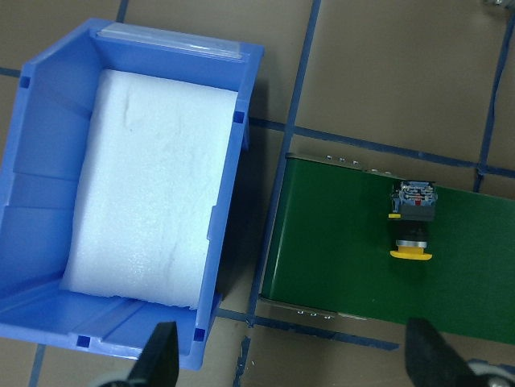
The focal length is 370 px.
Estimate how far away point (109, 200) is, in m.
0.425
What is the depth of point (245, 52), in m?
0.399
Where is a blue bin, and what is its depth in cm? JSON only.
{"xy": [43, 156], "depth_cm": 36.0}
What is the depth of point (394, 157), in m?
0.463
